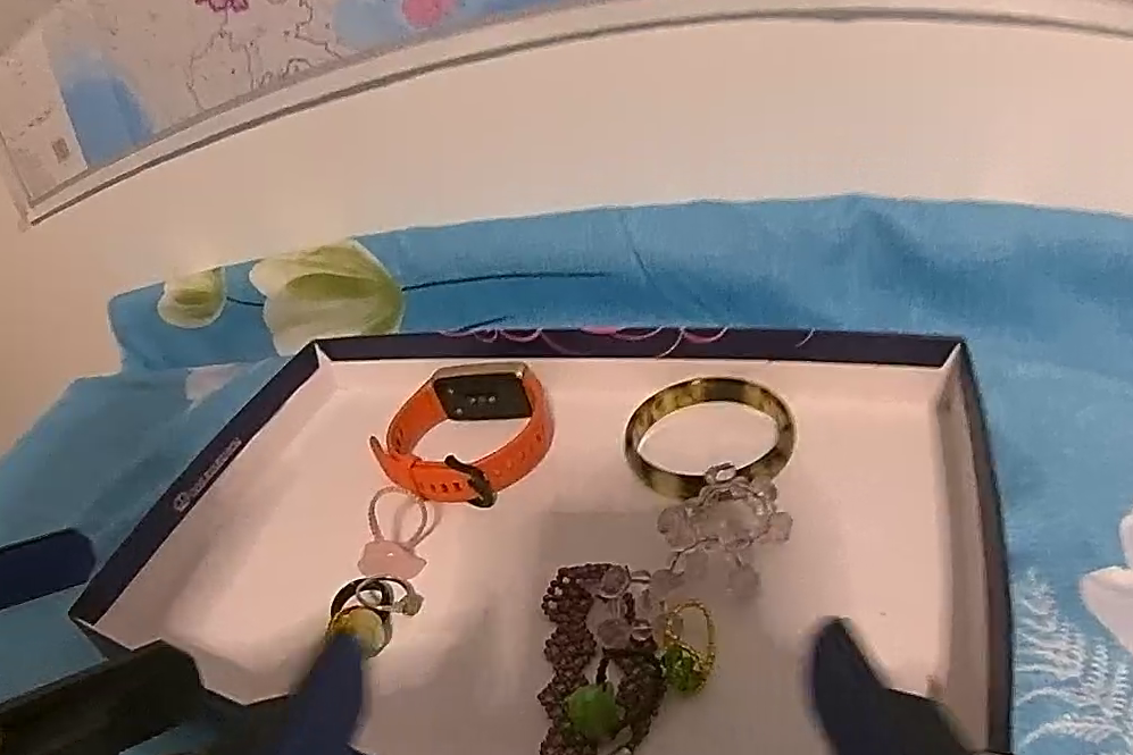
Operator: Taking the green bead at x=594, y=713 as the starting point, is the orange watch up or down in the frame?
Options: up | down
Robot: up
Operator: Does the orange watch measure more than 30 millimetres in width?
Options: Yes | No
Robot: Yes
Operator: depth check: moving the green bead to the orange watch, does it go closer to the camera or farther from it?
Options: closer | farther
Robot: farther
